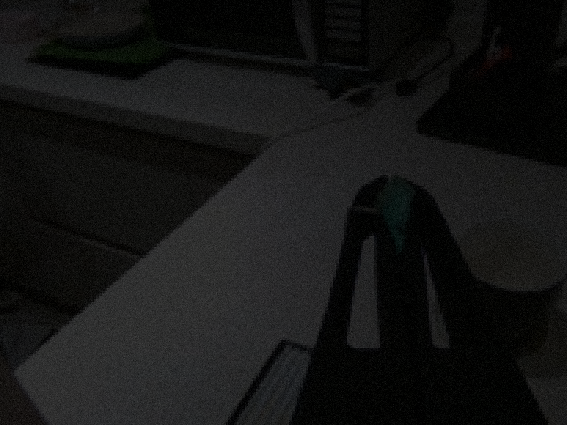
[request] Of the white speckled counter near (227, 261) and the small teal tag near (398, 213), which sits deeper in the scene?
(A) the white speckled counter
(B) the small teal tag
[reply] A
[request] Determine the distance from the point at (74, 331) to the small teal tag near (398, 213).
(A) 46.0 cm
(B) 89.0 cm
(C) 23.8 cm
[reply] A
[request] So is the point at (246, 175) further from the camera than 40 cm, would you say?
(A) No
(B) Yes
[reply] B
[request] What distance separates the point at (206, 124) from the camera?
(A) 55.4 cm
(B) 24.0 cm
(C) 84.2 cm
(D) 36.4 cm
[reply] C
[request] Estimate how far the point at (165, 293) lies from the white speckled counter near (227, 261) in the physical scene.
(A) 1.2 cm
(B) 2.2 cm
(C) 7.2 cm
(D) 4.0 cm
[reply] C
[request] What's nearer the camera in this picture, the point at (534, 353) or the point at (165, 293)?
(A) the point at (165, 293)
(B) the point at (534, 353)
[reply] B
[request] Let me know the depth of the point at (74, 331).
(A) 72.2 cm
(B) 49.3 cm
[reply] B
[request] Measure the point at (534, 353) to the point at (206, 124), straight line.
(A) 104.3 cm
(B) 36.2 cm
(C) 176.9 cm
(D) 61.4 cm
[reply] D
